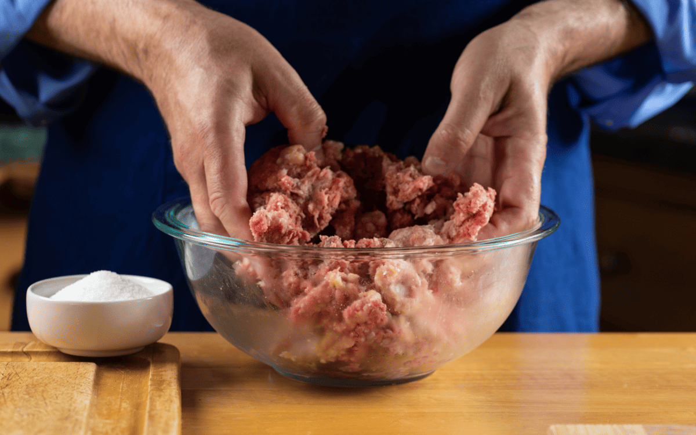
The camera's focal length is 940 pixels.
Measured point to point, the small white ceramic bowl at (x=98, y=318) and the glass mixing bowl at (x=352, y=298) are 0.172 m apart.
The camera is separated from the raw ground meat at (x=362, y=286) by 0.575 m.
The z-distance from the camera to the small white ceramic bowl at (x=98, y=318) is 0.617 m.
Comparing the glass mixing bowl at (x=352, y=298) and point (x=28, y=15), the smaller distance from the camera belongs to the glass mixing bowl at (x=352, y=298).
In camera coordinates, point (x=303, y=180) has a depth of 0.650 m.
The estimated distance from the raw ground meat at (x=362, y=286) to point (x=522, y=206) is 0.144 m.
